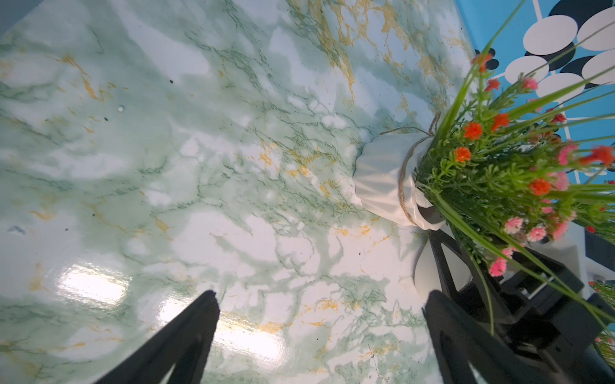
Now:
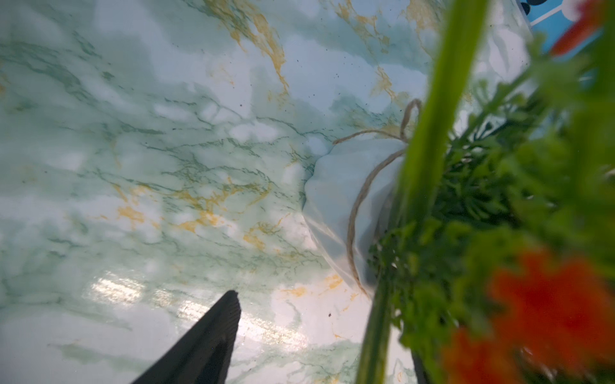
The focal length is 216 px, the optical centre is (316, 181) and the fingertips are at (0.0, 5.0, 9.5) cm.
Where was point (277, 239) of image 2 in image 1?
[337, 192]
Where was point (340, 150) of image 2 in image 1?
[382, 139]
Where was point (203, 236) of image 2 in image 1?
[299, 181]
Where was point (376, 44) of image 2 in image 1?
[401, 79]
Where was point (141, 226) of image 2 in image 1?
[269, 167]
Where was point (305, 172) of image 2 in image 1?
[357, 151]
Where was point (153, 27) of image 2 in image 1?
[294, 53]
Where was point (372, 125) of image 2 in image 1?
[395, 128]
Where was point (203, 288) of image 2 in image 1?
[293, 216]
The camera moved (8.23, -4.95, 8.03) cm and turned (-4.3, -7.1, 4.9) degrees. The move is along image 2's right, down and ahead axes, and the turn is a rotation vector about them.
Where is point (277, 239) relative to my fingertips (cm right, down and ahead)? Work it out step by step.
Match in image 1: (337, 192)
Lens distortion: small
Without the rotation = (337, 192) rotated by (4.3, 7.1, -4.9) degrees = (365, 173)
Parallax in x = 365 - 277 = 88 px
Pixels from centre = 365 - 316 = 49 px
Depth = (focal length × move right - pixels from centre × move ahead) / parallax = (216 × 8.23 - 49 × 8.03) / 88 = (1777.68 - 393.47) / 88 = 1384.21 / 88 = 15.7 cm
Right of the camera ≈ -2.9 cm
Down from the camera ≈ 4.0 cm
From the fingertips = (right, down, depth) - fingertips = (-2.9, 4.0, 15.7) - (0.0, 5.0, 9.5) = (-2.9, -1.0, 6.2) cm
Would the fingertips close on that exact spot? no
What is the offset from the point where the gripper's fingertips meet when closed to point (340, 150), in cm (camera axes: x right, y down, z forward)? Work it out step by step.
Match in image 1: (382, 139)
Lens distortion: small
Without the rotation = (382, 139) rotated by (4.3, 7.1, -4.9) degrees = (409, 112)
Parallax in x = 409 - 340 = 69 px
Pixels from centre = 409 - 316 = 93 px
Depth = (focal length × move right - pixels from centre × move ahead) / parallax = (216 × 8.23 - 93 × 8.03) / 69 = (1777.68 - 746.79) / 69 = 1030.89 / 69 = 14.9 cm
Right of the camera = (x - centre x) × depth / focal length = (340 - 316) × 14.9 / 216 = 1.7 cm
Down from the camera = (y - centre y) × depth / focal length = (150 - 181) × 14.9 / 216 = -2.1 cm
From the fingertips = (right, down, depth) - fingertips = (1.7, -2.1, 14.9) - (0.0, 5.0, 9.5) = (1.7, -7.1, 5.4) cm
Would the fingertips close on that exact spot? no
